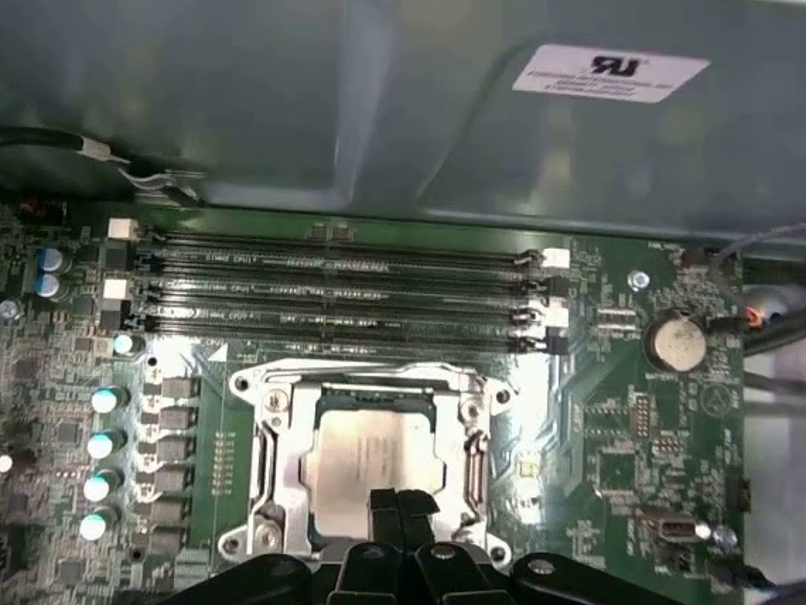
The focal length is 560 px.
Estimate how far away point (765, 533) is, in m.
0.22
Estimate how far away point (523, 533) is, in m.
0.20
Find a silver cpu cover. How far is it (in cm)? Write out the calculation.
Pixel: (345, 429)
Opposite edges: (254, 459), (488, 464)
Size in the image = √((488 − 254)² + (464 − 459)²) = 234 px
Real size ≈ 8.2 cm
Depth = focal length × real size ÷ size in the image = 560 × 8.2 ÷ 234 = 19.6 cm
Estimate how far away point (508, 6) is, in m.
0.09
